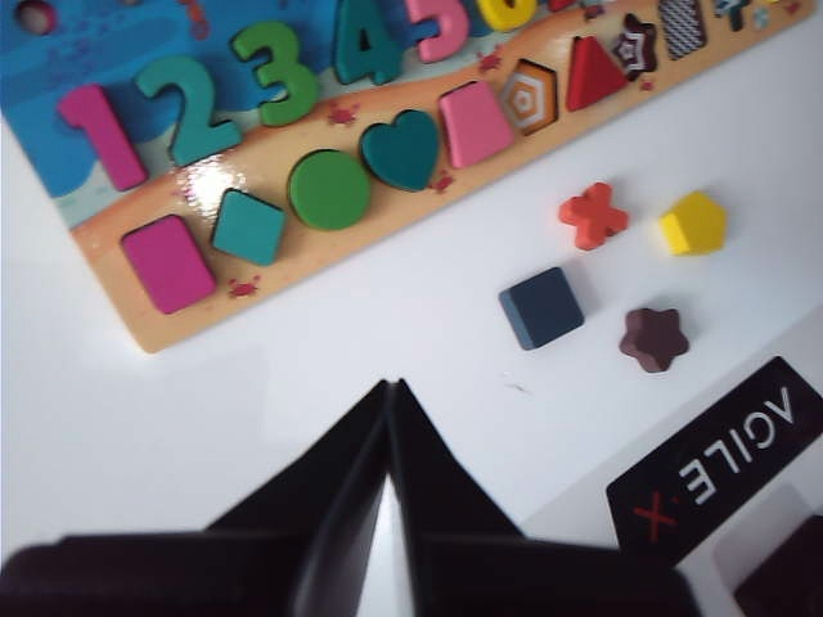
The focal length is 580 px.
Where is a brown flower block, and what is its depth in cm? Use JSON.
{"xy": [653, 338], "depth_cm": 29.5}
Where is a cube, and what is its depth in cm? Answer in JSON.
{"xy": [540, 309], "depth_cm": 28.0}
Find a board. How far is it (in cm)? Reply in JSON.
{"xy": [154, 338], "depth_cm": 23.4}
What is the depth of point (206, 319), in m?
0.24
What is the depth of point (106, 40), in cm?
21.4
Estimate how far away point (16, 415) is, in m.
0.22
